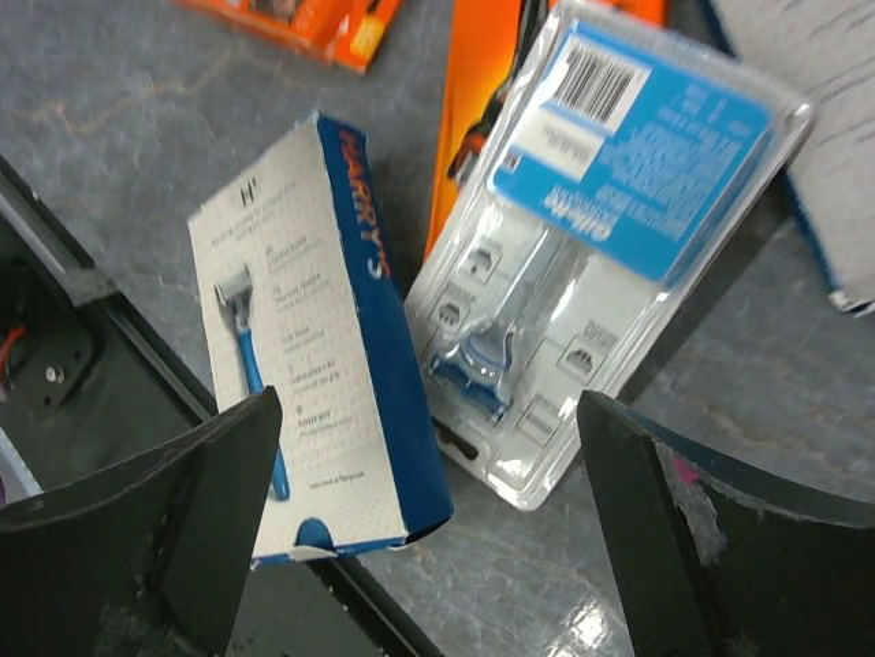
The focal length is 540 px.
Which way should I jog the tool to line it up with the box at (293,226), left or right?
Confirmed: left.

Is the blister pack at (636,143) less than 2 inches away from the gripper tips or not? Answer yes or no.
No.

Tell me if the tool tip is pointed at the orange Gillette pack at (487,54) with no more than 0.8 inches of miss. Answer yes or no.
No.

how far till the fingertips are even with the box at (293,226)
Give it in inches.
I'd say 4.6 inches.

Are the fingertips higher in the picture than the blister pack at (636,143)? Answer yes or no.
No.

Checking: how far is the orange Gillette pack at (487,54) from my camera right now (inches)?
It's roughly 10.2 inches from the lens.

